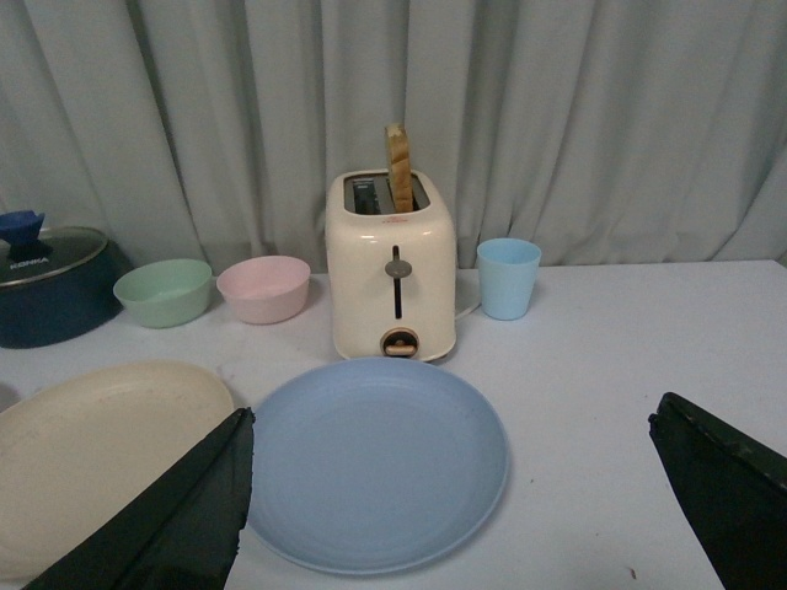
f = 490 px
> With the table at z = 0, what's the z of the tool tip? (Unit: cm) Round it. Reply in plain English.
The fingertips are 27 centimetres off the table.
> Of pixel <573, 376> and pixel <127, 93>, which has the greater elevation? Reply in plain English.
Of pixel <573, 376> and pixel <127, 93>, pixel <127, 93> is higher.
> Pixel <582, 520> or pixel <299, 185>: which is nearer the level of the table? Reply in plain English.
The one that's lower is pixel <582, 520>.
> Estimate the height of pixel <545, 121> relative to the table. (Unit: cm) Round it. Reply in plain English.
Relative to the table, the height of pixel <545, 121> is 22 centimetres.
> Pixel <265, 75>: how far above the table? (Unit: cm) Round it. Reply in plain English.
Measured up from the table, pixel <265, 75> is at 28 centimetres.
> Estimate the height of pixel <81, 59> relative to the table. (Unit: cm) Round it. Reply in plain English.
Relative to the table, the height of pixel <81, 59> is 30 centimetres.
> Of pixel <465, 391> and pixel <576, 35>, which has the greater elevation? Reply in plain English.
Of pixel <465, 391> and pixel <576, 35>, pixel <576, 35> is higher.
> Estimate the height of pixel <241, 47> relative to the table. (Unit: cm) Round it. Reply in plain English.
Relative to the table, the height of pixel <241, 47> is 31 centimetres.
